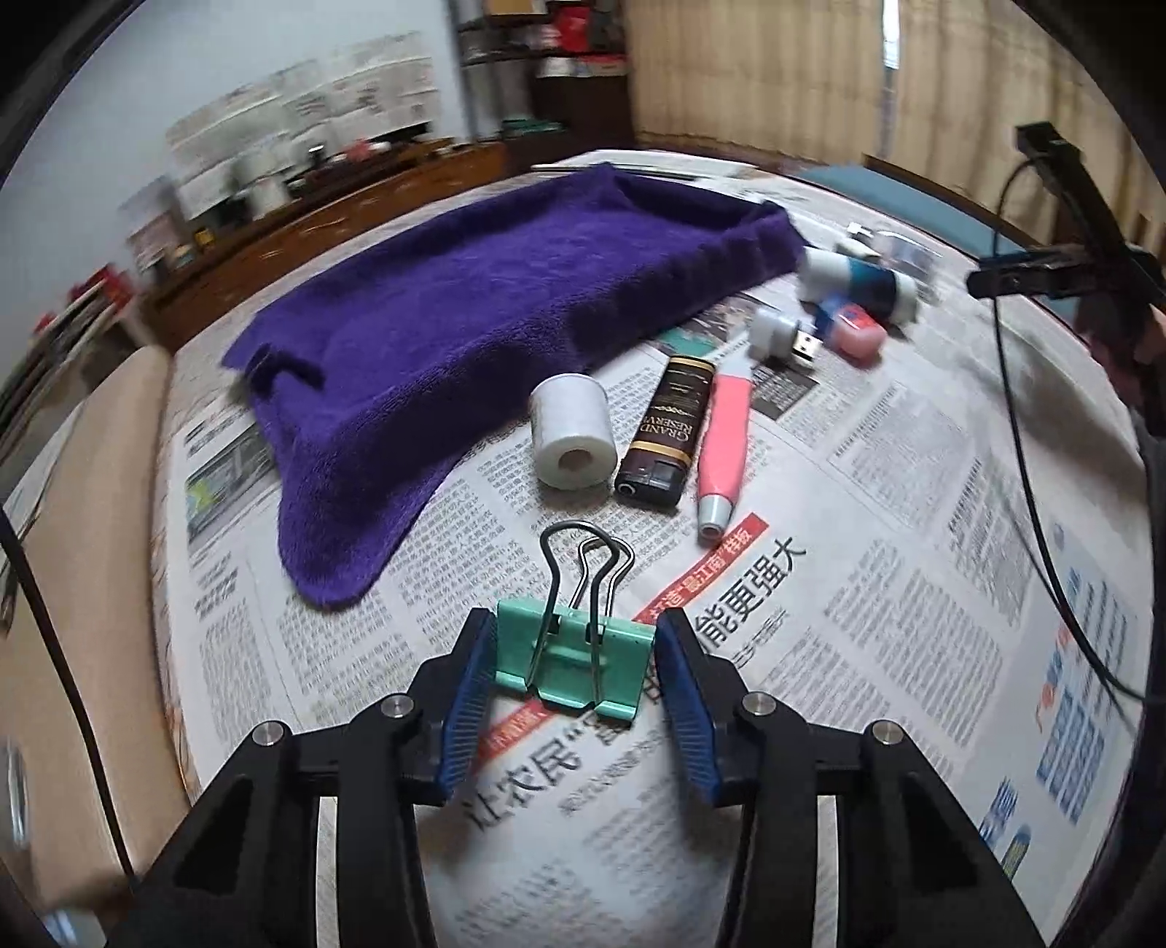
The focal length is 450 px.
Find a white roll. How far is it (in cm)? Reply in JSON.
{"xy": [576, 456], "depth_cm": 14.4}
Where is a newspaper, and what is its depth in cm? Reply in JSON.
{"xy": [872, 580], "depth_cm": 13.0}
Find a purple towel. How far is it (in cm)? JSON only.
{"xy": [415, 347], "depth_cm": 22.9}
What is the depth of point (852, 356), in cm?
20.0
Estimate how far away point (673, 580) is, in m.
0.139
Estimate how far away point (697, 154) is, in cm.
204.1
